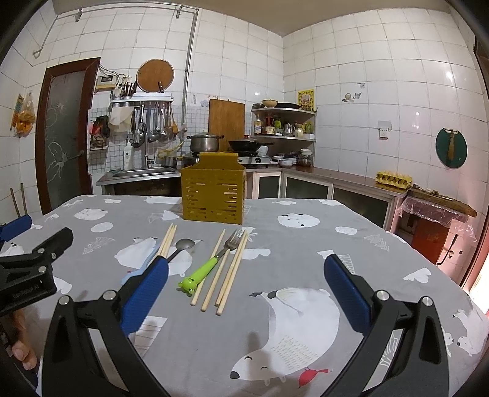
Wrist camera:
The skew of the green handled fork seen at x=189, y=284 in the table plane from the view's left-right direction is 70 deg.
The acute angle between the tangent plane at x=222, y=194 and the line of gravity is 0 deg.
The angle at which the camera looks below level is 16 deg.
